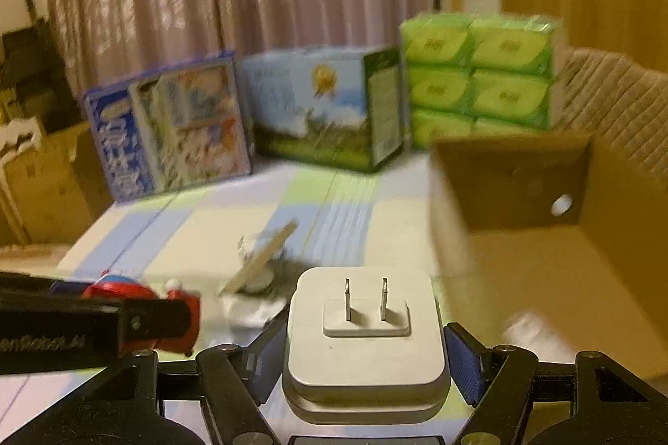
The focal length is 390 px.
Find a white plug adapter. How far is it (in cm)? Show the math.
Pixel: (365, 348)
Opposite edges: (287, 345), (443, 345)
Size in pixels = 443 - 287 = 156 px
Physical size ≈ 4.9 cm
Depth = focal length * physical size / size in pixels = 390 * 4.9 / 156 = 12.3 cm
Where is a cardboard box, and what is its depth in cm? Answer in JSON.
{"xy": [328, 106], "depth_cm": 59.5}
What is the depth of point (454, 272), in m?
0.30
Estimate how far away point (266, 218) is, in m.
0.54
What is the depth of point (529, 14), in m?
0.62
